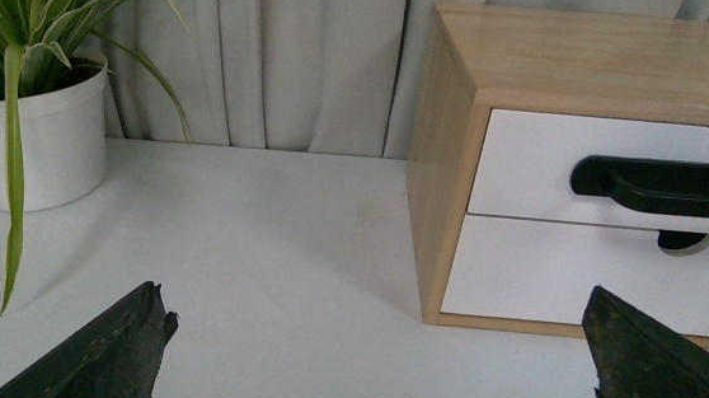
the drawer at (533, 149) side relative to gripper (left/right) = right
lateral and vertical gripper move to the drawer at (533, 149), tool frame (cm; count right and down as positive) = 12.9, 6.3
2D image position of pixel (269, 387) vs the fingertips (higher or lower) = lower
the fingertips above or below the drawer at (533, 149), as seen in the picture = below
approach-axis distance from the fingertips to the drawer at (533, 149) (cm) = 22.7
